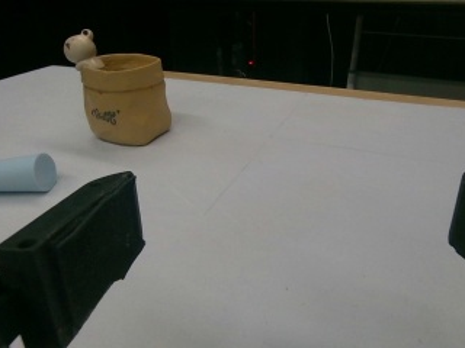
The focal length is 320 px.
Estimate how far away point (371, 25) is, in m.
1.527
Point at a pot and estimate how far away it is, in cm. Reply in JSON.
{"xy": [127, 99], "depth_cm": 29.5}
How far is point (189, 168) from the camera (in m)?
0.284
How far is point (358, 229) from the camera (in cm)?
21.8
